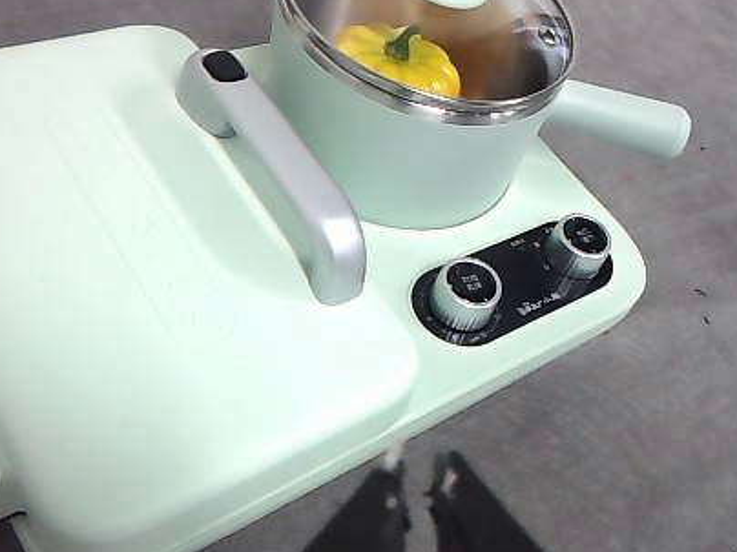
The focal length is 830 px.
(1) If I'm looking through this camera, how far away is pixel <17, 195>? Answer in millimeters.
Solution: 366 mm
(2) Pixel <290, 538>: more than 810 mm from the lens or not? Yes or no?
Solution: No
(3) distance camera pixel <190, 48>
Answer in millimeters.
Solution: 449 mm
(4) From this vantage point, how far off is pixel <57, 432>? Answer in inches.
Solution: 12.1 in
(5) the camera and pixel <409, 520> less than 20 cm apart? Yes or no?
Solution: No
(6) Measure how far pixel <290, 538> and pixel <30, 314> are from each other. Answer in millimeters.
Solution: 155 mm
